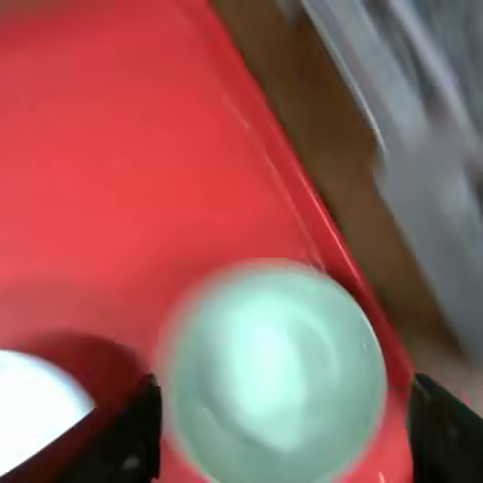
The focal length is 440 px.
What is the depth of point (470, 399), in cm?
27.5
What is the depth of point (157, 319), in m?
0.253
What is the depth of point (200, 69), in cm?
28.7
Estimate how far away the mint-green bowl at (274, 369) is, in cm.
25.5
